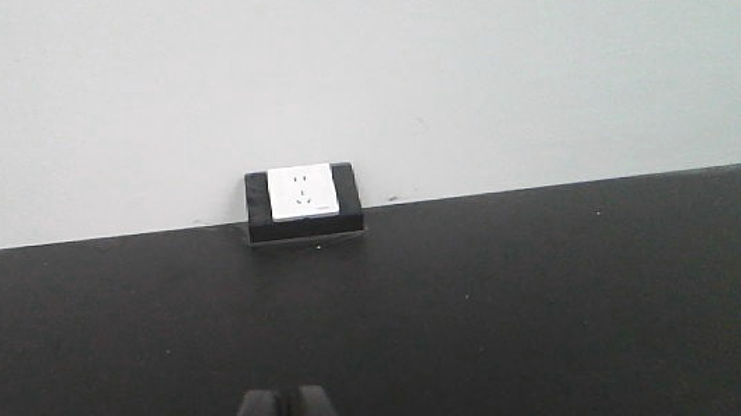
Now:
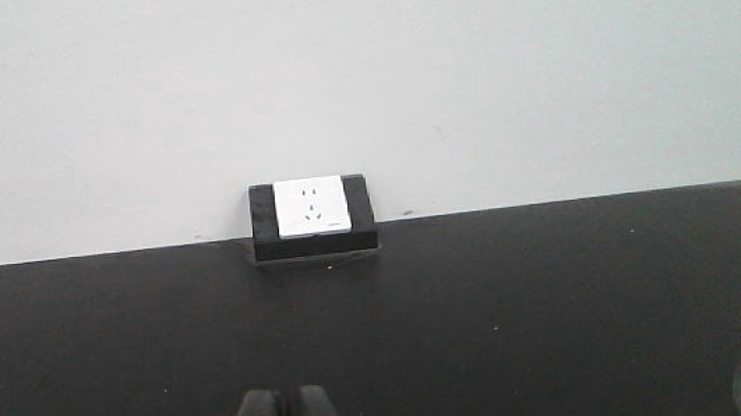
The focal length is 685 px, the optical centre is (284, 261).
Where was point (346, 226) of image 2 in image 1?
[334, 210]
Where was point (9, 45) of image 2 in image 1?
[21, 42]
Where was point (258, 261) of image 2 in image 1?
[253, 243]
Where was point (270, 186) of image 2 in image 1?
[264, 173]
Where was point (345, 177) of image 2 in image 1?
[334, 166]
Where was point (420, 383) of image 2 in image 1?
[396, 345]
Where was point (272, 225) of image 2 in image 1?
[266, 209]
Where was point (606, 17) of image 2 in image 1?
[576, 15]
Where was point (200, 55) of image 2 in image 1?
[198, 51]
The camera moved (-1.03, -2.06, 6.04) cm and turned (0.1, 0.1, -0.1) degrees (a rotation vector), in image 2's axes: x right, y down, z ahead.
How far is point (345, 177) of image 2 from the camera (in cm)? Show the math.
Same point in image 1: (334, 166)
Lens distortion: small
With the camera's turn undone = (334, 166) rotated by (-0.1, -0.1, 0.1) degrees = (333, 167)
Parallax in x = 333 − 345 = -12 px
Pixels from centre = 333 − 284 = 49 px
Depth = (focal length × move right − pixels from centre × move ahead) / parallax = (685 × (-1.03) − 49 × 6.04) / (-12) = (-705.55 − 295.96) / (-12) = -1001.51 / (-12) = 83.5 cm
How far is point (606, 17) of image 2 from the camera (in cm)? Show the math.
Same point in image 1: (576, 15)
Lens distortion: small
With the camera's turn undone = (576, 15) rotated by (-0.1, -0.1, 0.1) degrees = (575, 17)
Parallax in x = 575 − 606 = -31 px
Pixels from centre = 575 − 284 = 291 px
Depth = (focal length × move right − pixels from centre × move ahead) / parallax = (685 × (-1.03) − 291 × 6.04) / (-31) = (-705.55 − 1757.64) / (-31) = -2463.19 / (-31) = 79.5 cm
